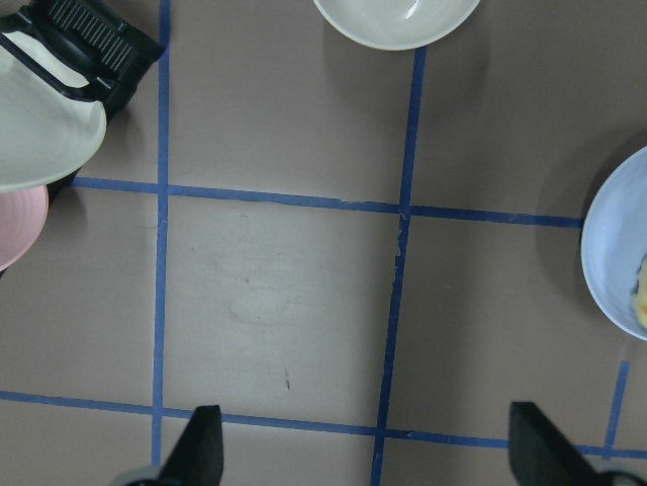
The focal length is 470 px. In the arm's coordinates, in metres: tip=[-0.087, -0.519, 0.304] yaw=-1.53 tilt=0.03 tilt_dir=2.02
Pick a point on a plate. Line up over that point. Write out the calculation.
Plate: pixel (51, 132)
Where the gripper would land: (349, 262)
Gap right in the image ≈ -0.261 m
Gap up in the image ≈ 0.131 m
Image right, in the arm's axes = (cos(yaw), sin(yaw)) = (cos(-1.53), sin(-1.53)) = (0.041, -0.999)
Image up, in the arm's axes = (-sin(yaw), cos(yaw)) = (0.999, 0.041)
Move = gap right * image right + gap up * image up = -0.261 * (0.041, -0.999) + 0.131 * (0.999, 0.041) = (0.120, 0.266) m
New position = tip + move = (-0.087, -0.519) + (0.120, 0.266) = (0.033, -0.253) m
Length of the move = sqrt(0.120^2 + 0.266^2) = 0.292 m
Lined up before moving (within 0.02 m)? 0.292 >= 0.02, so no
